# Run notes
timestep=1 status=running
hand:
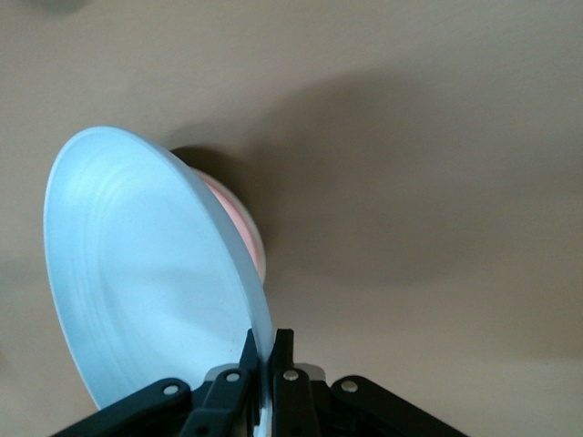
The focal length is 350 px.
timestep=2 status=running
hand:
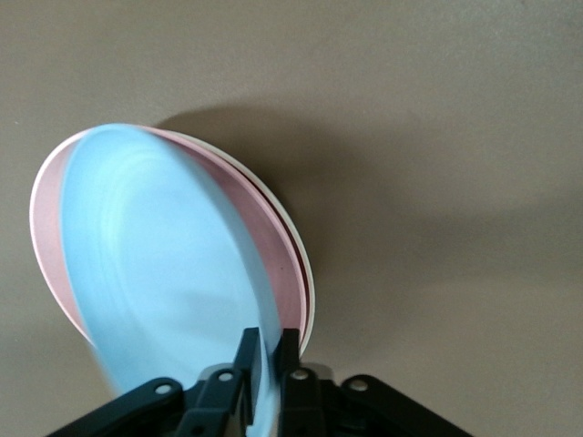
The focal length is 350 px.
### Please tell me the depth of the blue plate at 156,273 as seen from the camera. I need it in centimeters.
It's roughly 20.8 cm from the lens.

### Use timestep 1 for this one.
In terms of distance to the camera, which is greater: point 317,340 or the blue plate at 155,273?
Point 317,340 sits farther back.

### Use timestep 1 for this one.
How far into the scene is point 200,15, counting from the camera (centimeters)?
It's about 29.3 cm away.

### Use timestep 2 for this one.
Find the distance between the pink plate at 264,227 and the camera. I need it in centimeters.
The camera is 18.5 cm from the pink plate at 264,227.

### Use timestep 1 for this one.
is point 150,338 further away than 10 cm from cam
Yes

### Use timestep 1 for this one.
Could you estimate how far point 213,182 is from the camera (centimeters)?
Close to 31.7 cm.

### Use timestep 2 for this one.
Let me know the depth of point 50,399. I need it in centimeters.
About 35.4 cm.

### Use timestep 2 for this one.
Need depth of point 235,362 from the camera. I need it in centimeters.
Close to 12.9 cm.

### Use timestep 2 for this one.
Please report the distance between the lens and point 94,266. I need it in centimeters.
It's 21.9 cm away.

